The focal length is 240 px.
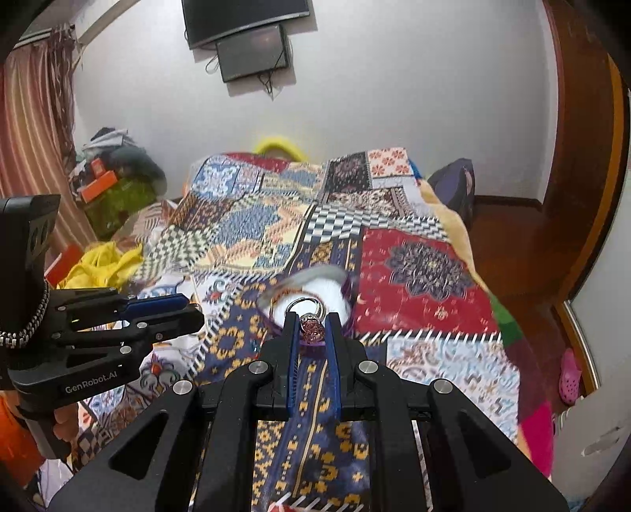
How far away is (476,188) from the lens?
135.9cm

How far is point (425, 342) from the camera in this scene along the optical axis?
0.625 ft

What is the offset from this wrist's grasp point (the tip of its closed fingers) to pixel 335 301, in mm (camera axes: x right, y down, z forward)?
(26, 4, 108)

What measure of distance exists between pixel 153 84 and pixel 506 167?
252.9 cm

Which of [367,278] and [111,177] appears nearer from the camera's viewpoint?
[367,278]

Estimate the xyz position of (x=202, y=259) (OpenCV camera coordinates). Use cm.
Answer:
(-17.8, -0.3, 38.7)

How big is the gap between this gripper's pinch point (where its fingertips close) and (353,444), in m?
0.10

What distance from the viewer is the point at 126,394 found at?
16.6cm

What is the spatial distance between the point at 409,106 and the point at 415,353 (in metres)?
1.43

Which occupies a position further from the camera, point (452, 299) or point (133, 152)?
point (133, 152)

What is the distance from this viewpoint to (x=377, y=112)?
3.832 feet

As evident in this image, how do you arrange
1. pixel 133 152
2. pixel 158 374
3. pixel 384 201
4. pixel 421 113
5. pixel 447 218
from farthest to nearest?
pixel 133 152
pixel 421 113
pixel 384 201
pixel 447 218
pixel 158 374

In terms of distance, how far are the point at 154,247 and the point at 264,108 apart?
1.12 metres

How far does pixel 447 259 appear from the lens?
0.29 m

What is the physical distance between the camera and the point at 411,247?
0.999 ft

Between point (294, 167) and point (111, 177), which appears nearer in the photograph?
point (294, 167)

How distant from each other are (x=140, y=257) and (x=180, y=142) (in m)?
1.18

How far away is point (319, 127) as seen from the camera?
1.28 m

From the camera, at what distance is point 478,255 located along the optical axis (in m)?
1.11

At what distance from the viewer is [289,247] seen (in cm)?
36.0

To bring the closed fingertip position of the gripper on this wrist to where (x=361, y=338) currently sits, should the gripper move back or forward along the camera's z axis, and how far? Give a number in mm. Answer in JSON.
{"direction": "forward", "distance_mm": 86}

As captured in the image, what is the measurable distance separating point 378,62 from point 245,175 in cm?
106.4

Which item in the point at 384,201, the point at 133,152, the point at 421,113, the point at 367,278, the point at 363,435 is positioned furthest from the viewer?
the point at 133,152

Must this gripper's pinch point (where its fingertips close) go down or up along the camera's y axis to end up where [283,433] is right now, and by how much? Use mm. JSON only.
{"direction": "down", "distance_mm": 97}

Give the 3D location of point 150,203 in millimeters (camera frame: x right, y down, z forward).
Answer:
(-1205, -446, 1557)

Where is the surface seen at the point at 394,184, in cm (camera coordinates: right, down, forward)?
(24.4, -21.5, 63.0)

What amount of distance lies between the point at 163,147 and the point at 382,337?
1846 millimetres
